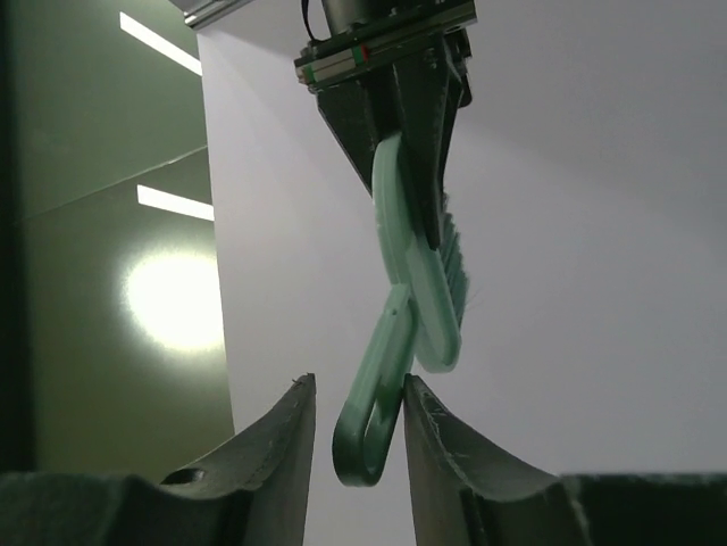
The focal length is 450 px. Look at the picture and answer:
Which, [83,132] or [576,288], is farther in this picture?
[83,132]

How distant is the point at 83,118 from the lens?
1.217 m

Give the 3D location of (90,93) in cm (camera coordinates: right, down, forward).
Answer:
(-76.2, -50.2, 120.8)

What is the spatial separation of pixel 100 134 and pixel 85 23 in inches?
12.91

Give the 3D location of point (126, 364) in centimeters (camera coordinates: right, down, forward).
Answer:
(-60.8, 22.2, 111.3)

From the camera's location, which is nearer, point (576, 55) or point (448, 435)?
point (448, 435)

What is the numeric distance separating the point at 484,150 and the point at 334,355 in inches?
14.90

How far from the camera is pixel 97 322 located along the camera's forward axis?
1164 mm

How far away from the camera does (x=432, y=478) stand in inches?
3.38

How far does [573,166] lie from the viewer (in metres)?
0.574

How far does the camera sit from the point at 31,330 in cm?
129.4

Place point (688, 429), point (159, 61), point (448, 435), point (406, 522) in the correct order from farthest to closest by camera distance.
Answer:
point (159, 61) > point (406, 522) > point (688, 429) > point (448, 435)

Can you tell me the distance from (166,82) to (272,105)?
0.505 meters

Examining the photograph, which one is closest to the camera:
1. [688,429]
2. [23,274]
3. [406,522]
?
[688,429]

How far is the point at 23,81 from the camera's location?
1.339 m

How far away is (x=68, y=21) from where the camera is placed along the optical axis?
1.251 m

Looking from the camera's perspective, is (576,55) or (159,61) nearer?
(576,55)

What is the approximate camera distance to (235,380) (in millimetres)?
784

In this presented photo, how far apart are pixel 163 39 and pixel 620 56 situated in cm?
103.7

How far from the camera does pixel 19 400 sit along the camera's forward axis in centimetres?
131.1

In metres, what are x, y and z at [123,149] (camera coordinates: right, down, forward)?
(-0.635, -0.330, 1.145)

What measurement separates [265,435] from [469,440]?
0.043 m

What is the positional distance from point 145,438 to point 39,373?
0.467 m
